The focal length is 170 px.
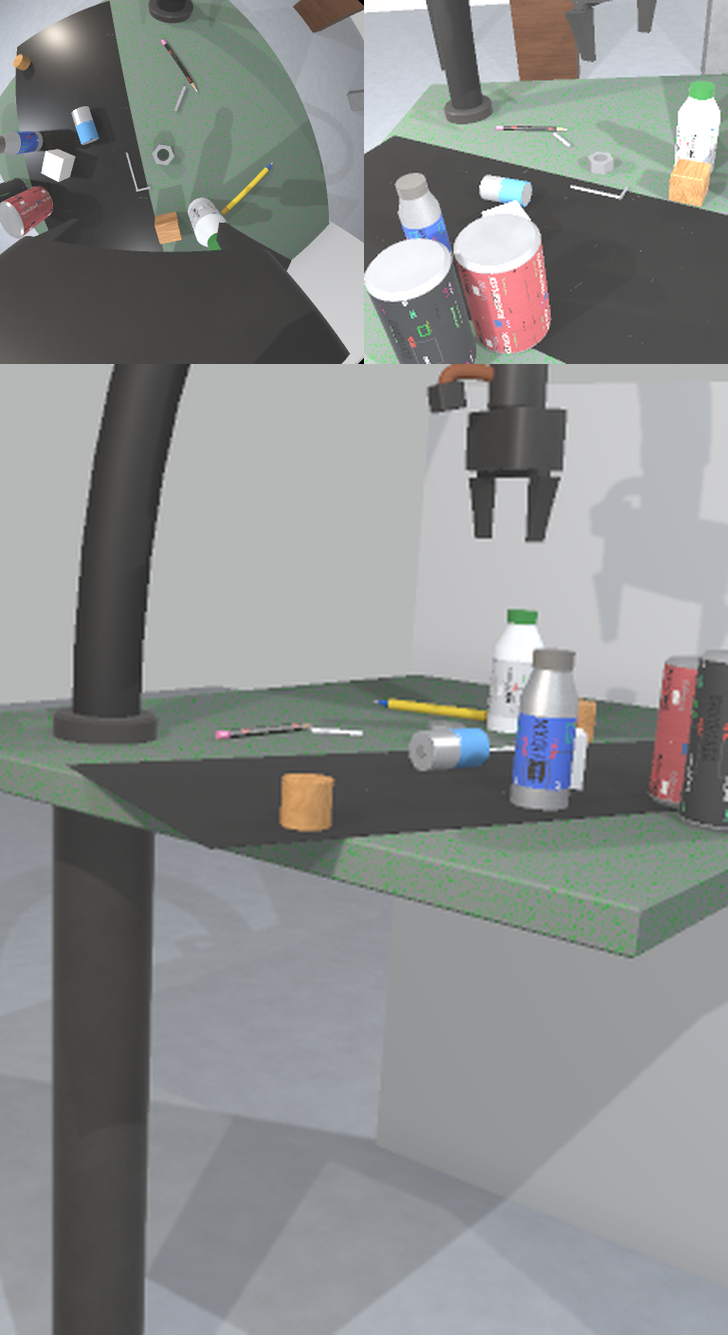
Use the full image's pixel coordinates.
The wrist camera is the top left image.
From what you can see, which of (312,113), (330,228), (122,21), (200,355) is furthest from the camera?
(312,113)

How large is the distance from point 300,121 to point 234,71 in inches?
7.50

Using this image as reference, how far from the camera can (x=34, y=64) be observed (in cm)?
19.8

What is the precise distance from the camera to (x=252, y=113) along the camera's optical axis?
0.289m

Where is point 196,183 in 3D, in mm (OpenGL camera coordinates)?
(27, -3, -308)

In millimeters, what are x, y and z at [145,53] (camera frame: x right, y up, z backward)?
(-58, 234, -238)

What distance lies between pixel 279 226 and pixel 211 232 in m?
0.254

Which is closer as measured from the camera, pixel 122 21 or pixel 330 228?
pixel 122 21

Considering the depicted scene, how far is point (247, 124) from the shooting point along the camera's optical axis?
293 mm

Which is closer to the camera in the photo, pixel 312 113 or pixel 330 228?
pixel 330 228

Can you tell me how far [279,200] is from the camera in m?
0.343

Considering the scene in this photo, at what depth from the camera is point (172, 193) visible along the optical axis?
307mm

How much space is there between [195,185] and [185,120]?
119mm

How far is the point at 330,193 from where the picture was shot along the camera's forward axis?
129.8cm

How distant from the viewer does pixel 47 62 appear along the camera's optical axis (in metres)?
0.204

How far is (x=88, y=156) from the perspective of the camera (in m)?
0.270

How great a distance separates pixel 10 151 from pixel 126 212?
0.247 meters
